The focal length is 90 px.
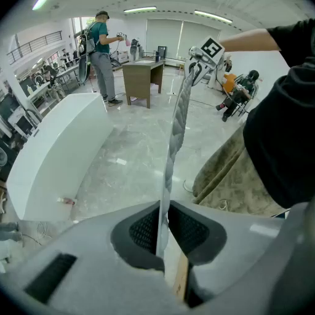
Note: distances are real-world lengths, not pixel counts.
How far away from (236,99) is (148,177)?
2318mm

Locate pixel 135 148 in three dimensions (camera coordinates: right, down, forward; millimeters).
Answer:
(-308, -130, 1257)

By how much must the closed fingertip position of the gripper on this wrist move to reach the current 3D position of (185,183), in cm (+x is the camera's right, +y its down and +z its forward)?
(30.7, 25.9, 92.6)

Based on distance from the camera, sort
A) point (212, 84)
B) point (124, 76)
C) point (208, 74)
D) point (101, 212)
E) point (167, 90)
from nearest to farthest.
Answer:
point (101, 212), point (124, 76), point (167, 90), point (212, 84), point (208, 74)

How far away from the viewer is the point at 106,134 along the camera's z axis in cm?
128.3

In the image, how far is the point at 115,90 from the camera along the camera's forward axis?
7.015ft

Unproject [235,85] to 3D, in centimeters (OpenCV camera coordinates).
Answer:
(177.2, -167.9, 138.3)

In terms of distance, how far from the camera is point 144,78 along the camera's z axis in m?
1.216

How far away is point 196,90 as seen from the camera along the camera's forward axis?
2.451m

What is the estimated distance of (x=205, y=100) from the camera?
214.0 centimetres

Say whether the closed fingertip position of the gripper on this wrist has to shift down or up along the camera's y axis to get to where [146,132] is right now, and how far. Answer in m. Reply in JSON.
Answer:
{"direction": "up", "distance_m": 0.435}

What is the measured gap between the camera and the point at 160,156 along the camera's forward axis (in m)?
1.219

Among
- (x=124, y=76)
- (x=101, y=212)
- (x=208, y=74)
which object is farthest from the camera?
(x=208, y=74)

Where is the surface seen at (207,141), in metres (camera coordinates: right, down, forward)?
(0.833, -0.262, 1.403)

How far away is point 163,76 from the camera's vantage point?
2802 mm

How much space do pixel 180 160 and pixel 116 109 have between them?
1.575 m

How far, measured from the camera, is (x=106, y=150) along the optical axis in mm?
1218

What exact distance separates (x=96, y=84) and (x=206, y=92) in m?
3.835

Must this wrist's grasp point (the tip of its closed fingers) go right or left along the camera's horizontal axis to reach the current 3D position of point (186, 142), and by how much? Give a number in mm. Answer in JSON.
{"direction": "right", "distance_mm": 426}

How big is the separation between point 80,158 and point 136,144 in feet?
2.374

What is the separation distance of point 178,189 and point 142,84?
5.524ft

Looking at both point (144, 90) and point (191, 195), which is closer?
point (191, 195)

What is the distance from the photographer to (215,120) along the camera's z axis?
1725mm

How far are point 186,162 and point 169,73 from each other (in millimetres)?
4198

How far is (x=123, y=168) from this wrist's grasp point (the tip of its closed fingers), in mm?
1091

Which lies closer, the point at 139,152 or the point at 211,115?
the point at 139,152

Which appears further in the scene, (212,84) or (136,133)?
(212,84)
